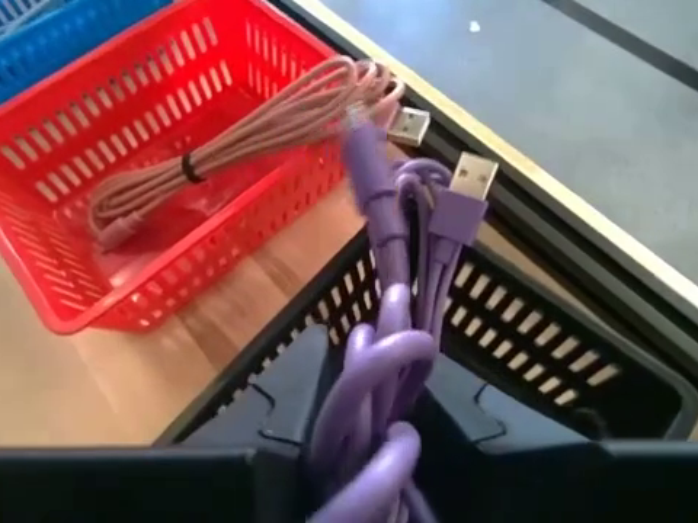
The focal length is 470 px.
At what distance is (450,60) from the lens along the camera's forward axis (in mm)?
1463

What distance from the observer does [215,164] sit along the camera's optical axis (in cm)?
19.4

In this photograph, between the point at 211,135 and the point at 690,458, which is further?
the point at 211,135

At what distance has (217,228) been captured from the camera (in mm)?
168

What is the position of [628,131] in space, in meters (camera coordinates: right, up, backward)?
(0.761, 0.356, -1.335)

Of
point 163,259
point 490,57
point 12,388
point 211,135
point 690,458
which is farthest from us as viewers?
point 490,57

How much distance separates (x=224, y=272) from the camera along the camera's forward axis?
0.701ft

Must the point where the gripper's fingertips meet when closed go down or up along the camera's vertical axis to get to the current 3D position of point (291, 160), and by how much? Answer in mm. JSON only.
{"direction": "up", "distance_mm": 57}

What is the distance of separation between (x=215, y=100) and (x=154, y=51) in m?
0.044

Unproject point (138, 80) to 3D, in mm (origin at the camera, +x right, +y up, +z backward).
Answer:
(-102, 88, -220)

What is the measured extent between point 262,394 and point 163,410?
5.66 inches

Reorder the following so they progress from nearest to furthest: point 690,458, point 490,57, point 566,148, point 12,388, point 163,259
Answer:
point 690,458, point 163,259, point 12,388, point 566,148, point 490,57

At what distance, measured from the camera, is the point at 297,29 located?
0.205 meters

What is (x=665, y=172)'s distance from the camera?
127.7 cm

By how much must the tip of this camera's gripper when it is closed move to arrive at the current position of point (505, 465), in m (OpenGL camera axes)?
(0.015, -0.004, 0.057)

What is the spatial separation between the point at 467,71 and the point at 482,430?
1537 millimetres

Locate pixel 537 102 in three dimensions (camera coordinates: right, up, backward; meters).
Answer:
(0.536, 0.456, -1.385)

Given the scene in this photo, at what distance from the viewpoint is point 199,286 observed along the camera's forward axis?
206mm

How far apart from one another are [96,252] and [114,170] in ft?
0.151

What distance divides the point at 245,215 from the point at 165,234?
0.064 meters

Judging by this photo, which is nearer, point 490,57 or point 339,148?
point 339,148

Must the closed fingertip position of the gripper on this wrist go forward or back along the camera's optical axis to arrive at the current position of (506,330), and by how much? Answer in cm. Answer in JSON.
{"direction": "forward", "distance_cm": 6.7}

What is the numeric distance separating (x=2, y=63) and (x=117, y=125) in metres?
0.062

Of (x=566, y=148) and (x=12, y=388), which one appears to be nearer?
(x=12, y=388)

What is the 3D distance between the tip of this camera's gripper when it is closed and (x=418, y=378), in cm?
3.2

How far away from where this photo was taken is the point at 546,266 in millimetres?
202

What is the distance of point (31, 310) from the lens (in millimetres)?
210
